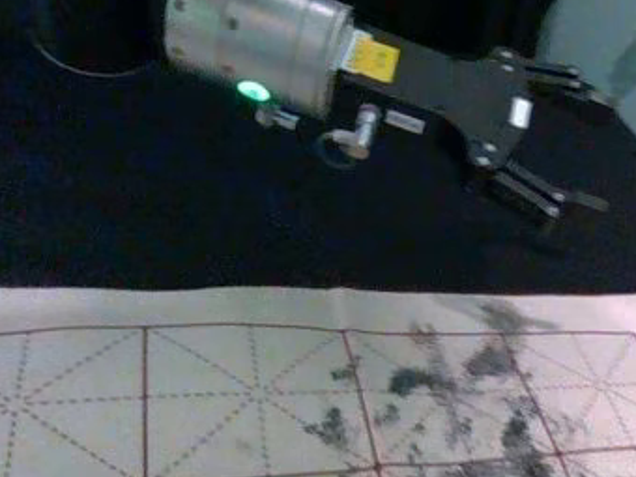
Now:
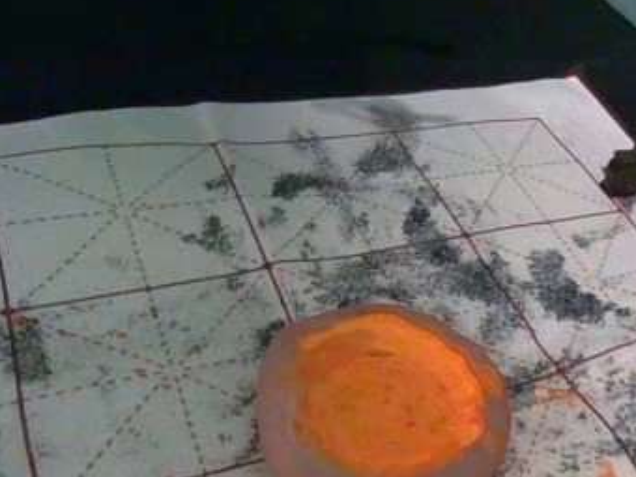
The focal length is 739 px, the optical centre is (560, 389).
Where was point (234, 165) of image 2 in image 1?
[359, 356]
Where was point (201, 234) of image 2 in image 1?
[321, 426]
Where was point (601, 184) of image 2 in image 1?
out of view
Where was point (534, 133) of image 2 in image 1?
[629, 349]
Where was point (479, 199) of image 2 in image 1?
[574, 415]
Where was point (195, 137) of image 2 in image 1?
[328, 322]
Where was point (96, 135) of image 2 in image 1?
[243, 312]
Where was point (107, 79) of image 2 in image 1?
[260, 255]
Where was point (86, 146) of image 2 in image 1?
[234, 322]
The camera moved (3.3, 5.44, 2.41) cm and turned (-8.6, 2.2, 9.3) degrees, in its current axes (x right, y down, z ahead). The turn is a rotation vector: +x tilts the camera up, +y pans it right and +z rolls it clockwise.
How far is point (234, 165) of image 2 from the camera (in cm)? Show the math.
Match in image 1: (359, 356)
Lens distortion: small
Corrected for the turn = (359, 356) rotated by (8.6, -2.2, -9.3) degrees = (313, 279)
Shift in y = 279 - 165 = 114 px
Pixels from centre = 279 - 389 = -110 px
Depth = (focal length · move down - pixels from centre · move ahead) / shift = (739 · 5.44 - (-110) · 2.41) / 114 = (4020.16 - (-265.1)) / 114 = 4285.26 / 114 = 37.6 cm
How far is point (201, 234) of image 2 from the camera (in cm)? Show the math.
Match in image 1: (321, 426)
Lens distortion: small
Corrected for the turn = (321, 426) rotated by (8.6, -2.2, -9.3) degrees = (290, 356)
Shift in y = 356 - 234 = 122 px
Pixels from centre = 356 - 389 = -33 px
Depth = (focal length · move down - pixels from centre · move ahead) / shift = (739 · 5.44 - (-33) · 2.41) / 122 = (4020.16 - (-79.53)) / 122 = 4099.69 / 122 = 33.6 cm
